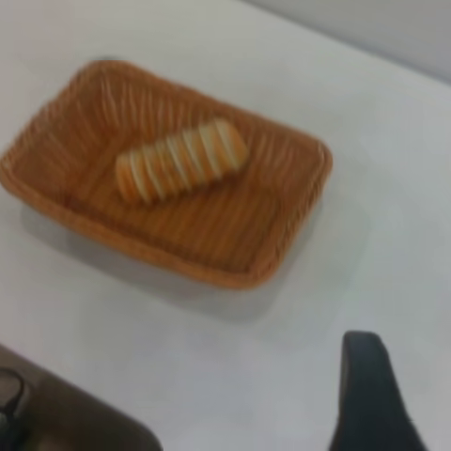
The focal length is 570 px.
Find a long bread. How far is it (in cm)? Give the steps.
Location: (181, 160)
Endpoints: (118, 186), (243, 140)
Span in pixels = √((243 − 118)² + (186 − 140)²) = 133 px
Physical span ≈ 14.1 cm
Distance = focal length × physical span ÷ span in pixels = 570 × 14.1 ÷ 133 = 60.4 cm
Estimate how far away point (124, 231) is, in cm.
61.9
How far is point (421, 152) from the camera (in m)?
0.706
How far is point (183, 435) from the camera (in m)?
0.531
